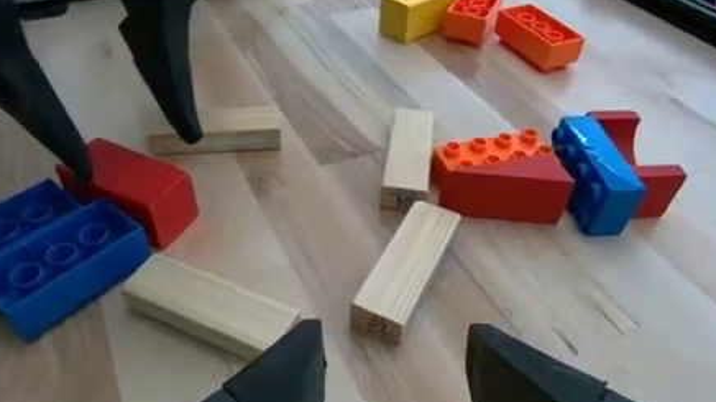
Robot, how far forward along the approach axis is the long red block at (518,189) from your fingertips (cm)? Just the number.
17.1

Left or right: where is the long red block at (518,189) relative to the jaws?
right

